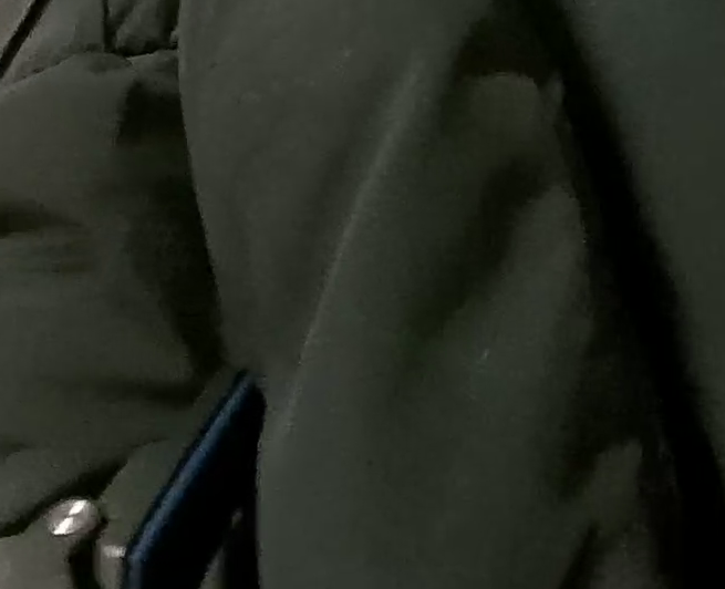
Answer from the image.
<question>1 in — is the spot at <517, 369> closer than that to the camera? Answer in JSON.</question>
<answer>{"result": false}</answer>
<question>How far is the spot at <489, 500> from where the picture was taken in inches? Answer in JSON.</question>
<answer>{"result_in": 2.7}</answer>
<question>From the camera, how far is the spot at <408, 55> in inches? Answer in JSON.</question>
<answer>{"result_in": 3.0}</answer>
